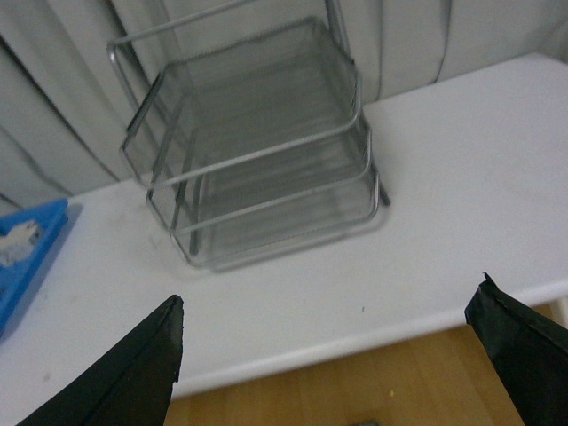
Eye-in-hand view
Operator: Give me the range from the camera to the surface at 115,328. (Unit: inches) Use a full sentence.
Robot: The surface at 115,328 has a depth from the camera of 18.1 in.
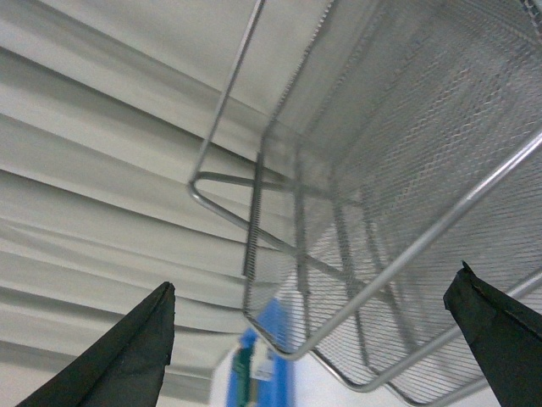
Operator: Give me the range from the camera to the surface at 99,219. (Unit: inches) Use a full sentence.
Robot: The surface at 99,219 has a depth from the camera of 22.4 in.
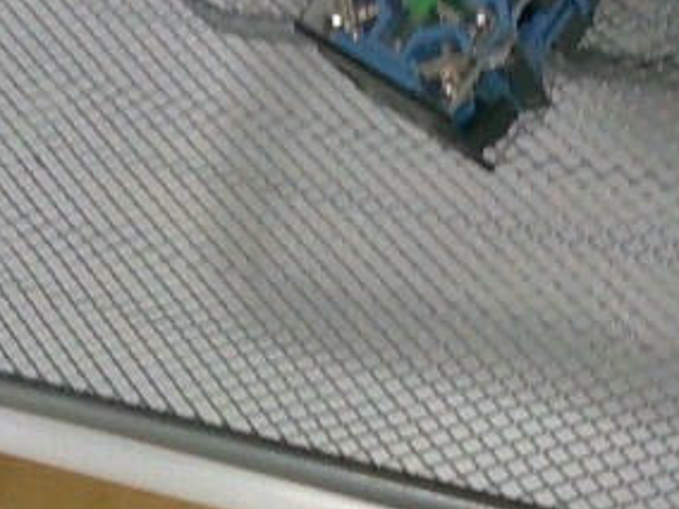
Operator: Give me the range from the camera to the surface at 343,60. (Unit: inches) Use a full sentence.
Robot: The surface at 343,60 has a depth from the camera of 7.1 in.
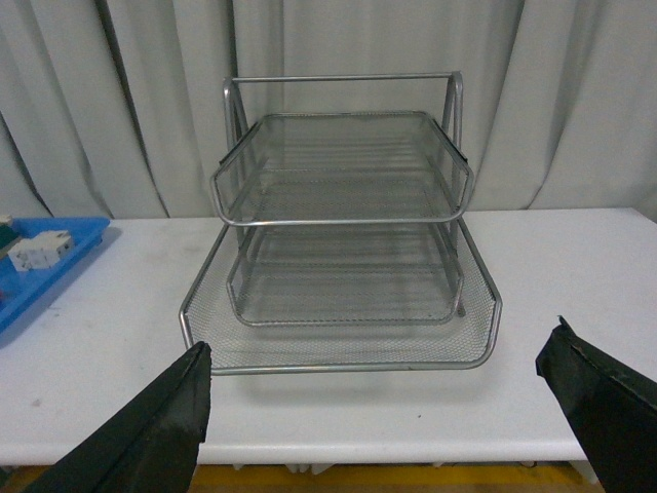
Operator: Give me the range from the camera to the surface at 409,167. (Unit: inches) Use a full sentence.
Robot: The surface at 409,167 has a depth from the camera of 28.1 in.
